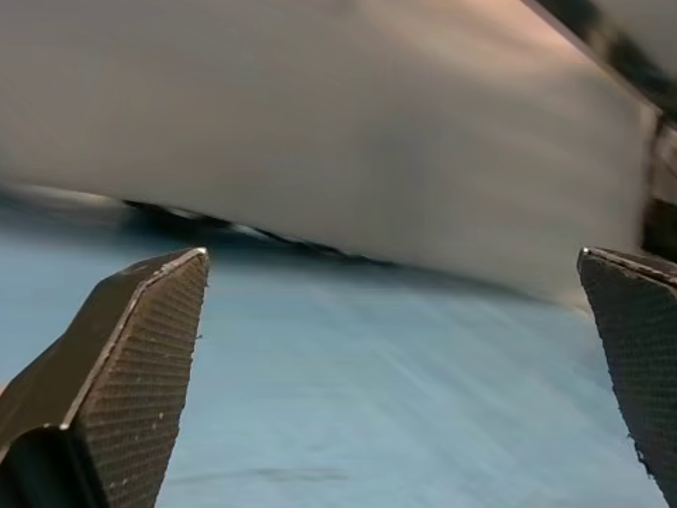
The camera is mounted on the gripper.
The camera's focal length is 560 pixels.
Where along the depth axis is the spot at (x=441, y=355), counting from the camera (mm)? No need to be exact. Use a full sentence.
The camera is separated from the spot at (x=441, y=355) by 499 mm.
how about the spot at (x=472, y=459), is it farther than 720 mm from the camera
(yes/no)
no
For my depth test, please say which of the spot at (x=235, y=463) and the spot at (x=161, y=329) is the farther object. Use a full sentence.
As for the spot at (x=235, y=463) and the spot at (x=161, y=329), the farther away is the spot at (x=235, y=463).
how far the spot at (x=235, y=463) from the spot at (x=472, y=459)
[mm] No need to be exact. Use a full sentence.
Measured point to point, the spot at (x=235, y=463) and the spot at (x=472, y=459) are 157 mm apart.
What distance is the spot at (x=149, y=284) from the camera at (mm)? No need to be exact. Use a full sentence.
The distance between the lens and the spot at (x=149, y=284) is 81 mm.
